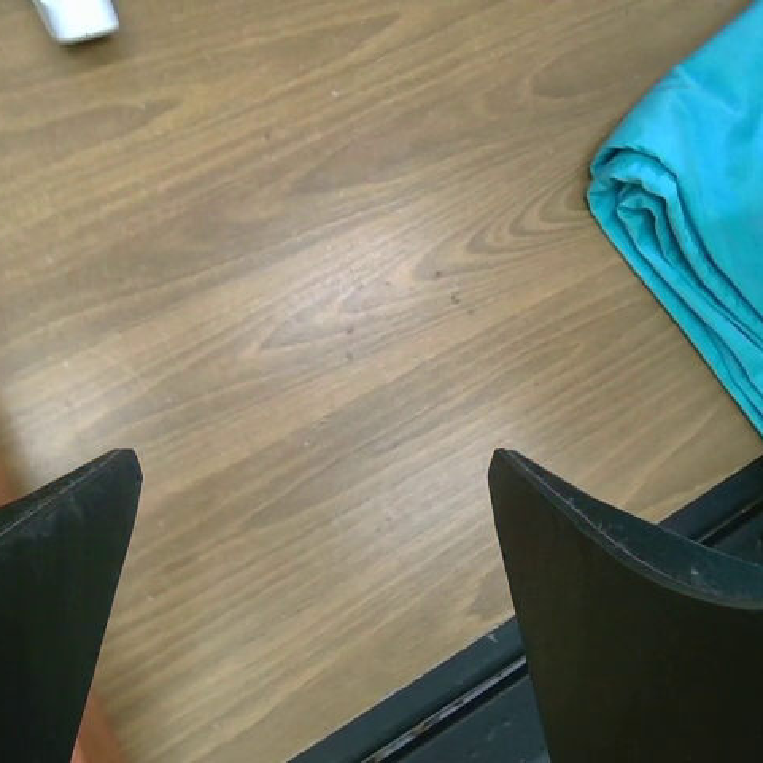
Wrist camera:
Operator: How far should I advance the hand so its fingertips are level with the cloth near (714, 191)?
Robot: 23.1 cm.
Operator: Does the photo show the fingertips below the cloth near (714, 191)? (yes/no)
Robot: Yes.
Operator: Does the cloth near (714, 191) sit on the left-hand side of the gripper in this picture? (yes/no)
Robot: No.
